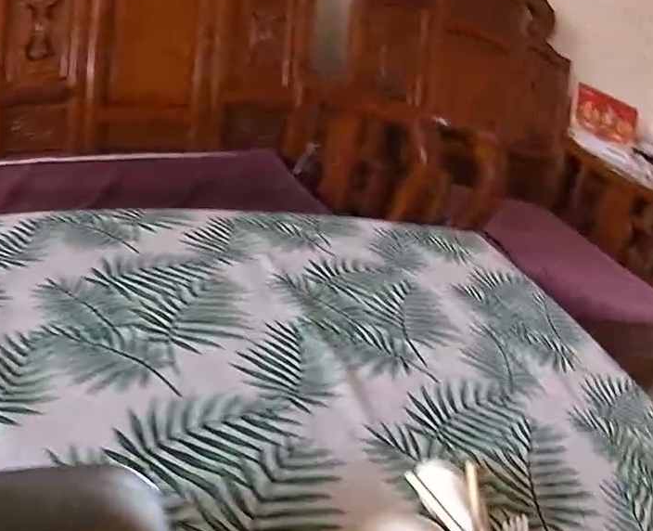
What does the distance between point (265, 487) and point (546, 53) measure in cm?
159.4

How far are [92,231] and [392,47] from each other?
41.23 inches

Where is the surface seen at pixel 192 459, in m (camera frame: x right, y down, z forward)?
(-0.078, 0.112, 0.311)

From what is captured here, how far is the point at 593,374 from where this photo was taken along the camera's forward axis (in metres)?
0.54

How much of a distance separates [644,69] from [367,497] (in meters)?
1.98

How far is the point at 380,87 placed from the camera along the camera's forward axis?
1378 millimetres

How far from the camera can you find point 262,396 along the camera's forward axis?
379 mm

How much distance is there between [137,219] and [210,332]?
0.22 metres

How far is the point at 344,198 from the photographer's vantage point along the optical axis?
3.431 ft

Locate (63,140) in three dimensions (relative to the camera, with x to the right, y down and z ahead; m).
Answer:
(-0.542, -0.295, 1.118)

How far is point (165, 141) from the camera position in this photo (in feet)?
3.96

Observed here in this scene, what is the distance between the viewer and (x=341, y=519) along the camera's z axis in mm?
298

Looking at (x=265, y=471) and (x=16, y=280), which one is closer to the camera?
(x=265, y=471)

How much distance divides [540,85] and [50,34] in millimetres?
1268

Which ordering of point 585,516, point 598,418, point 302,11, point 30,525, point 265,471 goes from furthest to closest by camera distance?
point 302,11, point 598,418, point 585,516, point 265,471, point 30,525

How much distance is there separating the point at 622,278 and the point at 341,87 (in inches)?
29.55

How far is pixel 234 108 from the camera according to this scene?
4.103ft

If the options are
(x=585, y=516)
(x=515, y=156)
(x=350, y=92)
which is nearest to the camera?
(x=585, y=516)

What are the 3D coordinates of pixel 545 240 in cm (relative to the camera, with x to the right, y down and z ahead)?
(49.3, -7.7, 123.2)

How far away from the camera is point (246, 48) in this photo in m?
1.23

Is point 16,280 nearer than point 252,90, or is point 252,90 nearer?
point 16,280

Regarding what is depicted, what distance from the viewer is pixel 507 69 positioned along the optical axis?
148.6 centimetres

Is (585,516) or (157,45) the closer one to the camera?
(585,516)
